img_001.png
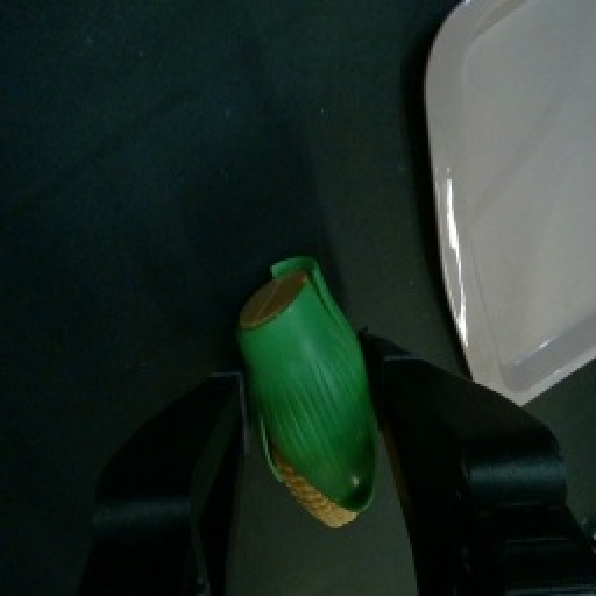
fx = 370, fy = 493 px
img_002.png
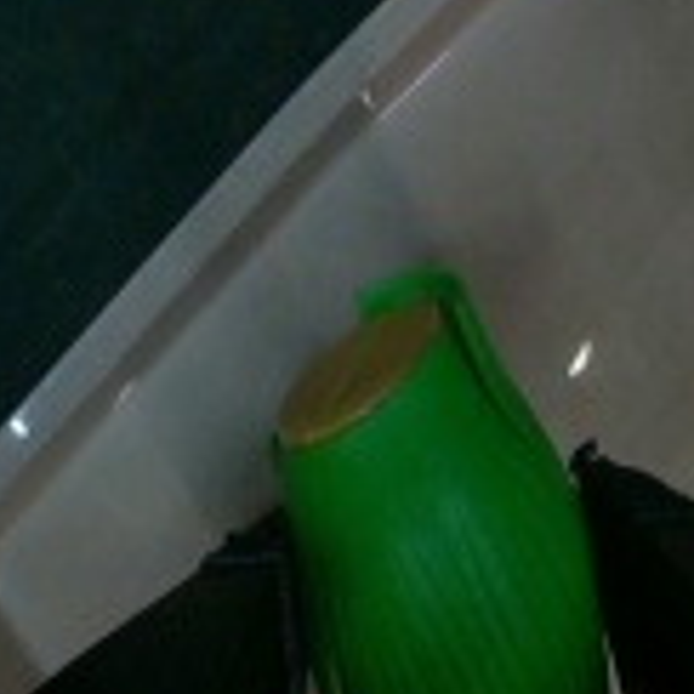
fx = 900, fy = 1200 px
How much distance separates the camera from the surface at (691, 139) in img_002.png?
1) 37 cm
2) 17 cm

2)

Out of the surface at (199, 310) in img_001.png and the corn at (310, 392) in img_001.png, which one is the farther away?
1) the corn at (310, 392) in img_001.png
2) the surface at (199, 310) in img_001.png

2)

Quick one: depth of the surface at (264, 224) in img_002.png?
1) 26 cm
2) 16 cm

2)

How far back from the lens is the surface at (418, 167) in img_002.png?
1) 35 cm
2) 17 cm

2)

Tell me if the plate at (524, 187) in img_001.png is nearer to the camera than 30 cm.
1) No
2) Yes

2)

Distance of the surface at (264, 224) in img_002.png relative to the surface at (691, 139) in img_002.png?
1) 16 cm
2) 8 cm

2)

